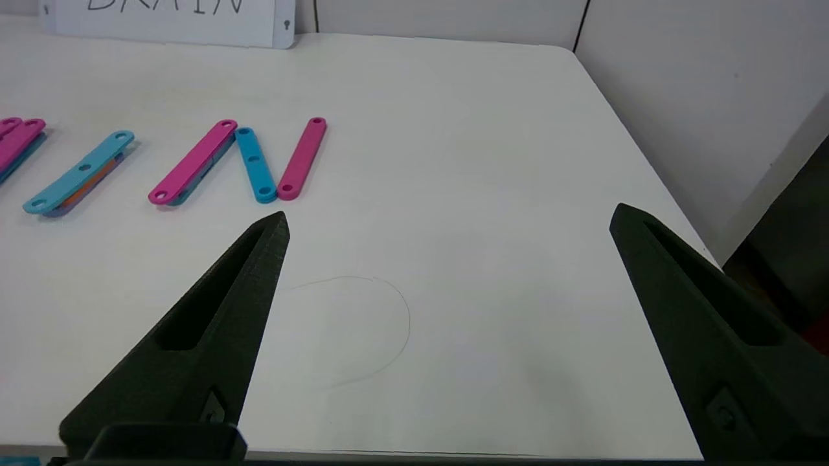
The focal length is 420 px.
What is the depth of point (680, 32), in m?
0.434
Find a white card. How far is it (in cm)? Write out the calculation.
Pixel: (168, 20)
Edge pixels: (43, 24), (294, 24)
Apparent size = 294 - 43 = 251 px
True size ≈ 34.5 cm
Distance = focal length · true size / apparent size = 420 · 34.5 / 251 = 57.7 cm
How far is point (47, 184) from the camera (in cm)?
34.9
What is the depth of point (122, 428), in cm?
6.2
